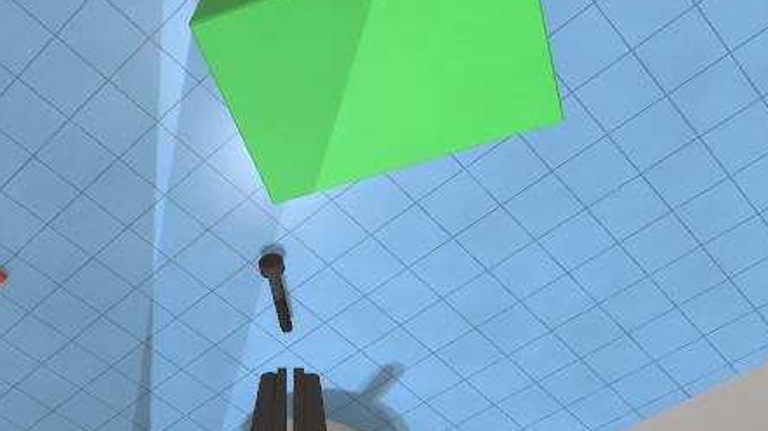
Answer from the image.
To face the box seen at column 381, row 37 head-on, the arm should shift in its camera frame up.
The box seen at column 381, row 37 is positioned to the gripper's right.
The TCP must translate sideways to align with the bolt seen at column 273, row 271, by 1.1 cm left.
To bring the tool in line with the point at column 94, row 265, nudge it left.
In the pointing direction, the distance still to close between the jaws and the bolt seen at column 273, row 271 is 17.4 cm.
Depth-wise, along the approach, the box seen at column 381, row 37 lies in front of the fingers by 9.4 cm.
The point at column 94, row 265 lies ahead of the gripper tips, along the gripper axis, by 18.8 cm.
